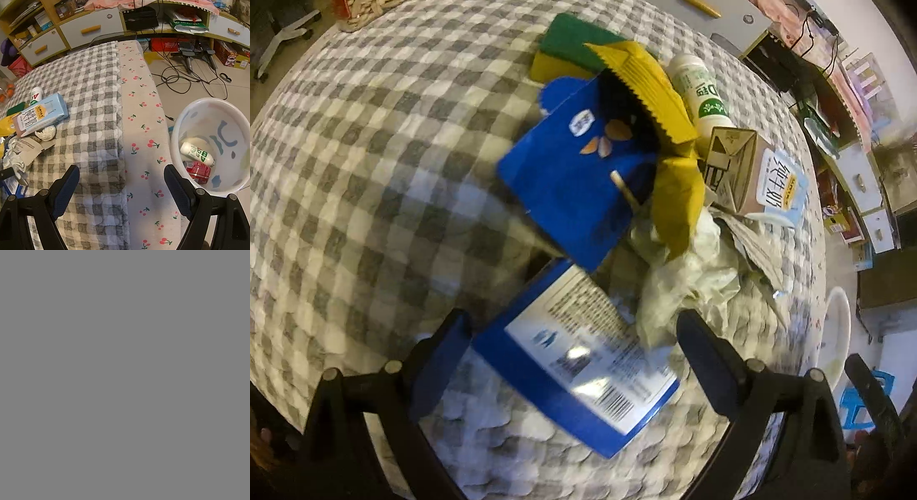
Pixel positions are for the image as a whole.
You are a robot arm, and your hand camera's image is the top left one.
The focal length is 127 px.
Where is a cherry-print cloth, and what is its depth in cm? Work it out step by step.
Position in the image: (142, 116)
Endpoints: (123, 150), (169, 146)
Size in the image = sqrt((169 - 123)^2 + (150 - 146)^2) = 46 px
Physical size ≈ 7.0 cm
Depth = focal length * physical size / size in the image = 127 * 7.0 / 46 = 19.3 cm
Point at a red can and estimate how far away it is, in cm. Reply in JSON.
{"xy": [198, 170], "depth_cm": 27.4}
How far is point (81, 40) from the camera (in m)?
0.599
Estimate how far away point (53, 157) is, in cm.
20.8
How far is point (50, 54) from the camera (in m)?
0.668
